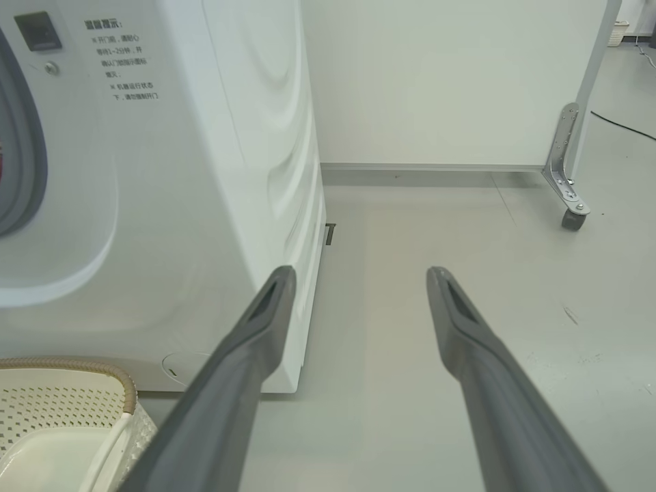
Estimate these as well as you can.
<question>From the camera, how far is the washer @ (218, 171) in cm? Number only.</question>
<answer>23.8</answer>
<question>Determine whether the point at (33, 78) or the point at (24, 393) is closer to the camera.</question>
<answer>point at (33, 78)</answer>
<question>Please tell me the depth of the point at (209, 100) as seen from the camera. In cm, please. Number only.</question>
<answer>22.2</answer>
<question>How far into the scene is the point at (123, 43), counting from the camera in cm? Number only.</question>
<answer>18.5</answer>
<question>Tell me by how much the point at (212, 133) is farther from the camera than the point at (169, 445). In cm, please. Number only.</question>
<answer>17.0</answer>
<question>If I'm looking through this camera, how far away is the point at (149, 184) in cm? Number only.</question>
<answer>24.5</answer>
